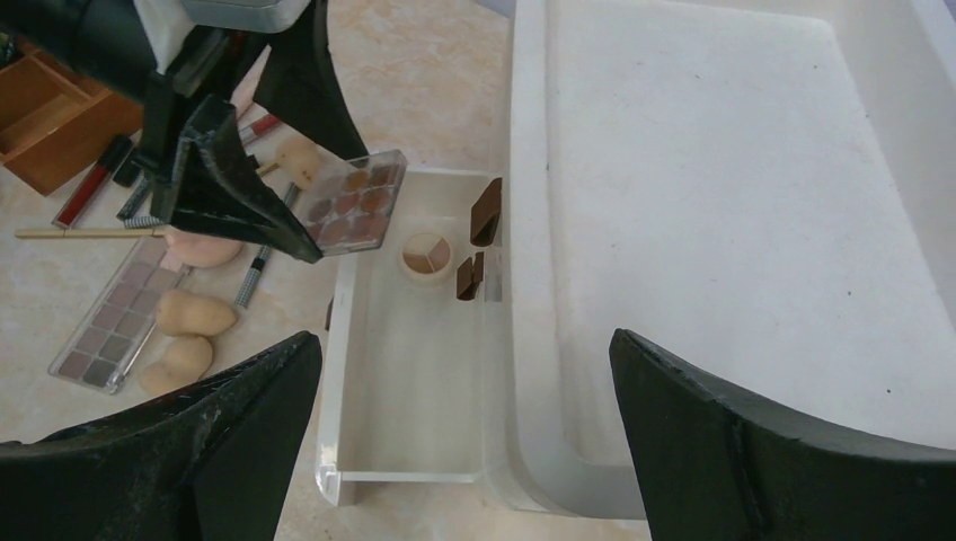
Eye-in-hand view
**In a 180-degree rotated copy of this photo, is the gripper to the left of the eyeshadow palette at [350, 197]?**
Yes

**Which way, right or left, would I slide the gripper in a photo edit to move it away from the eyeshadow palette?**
Right

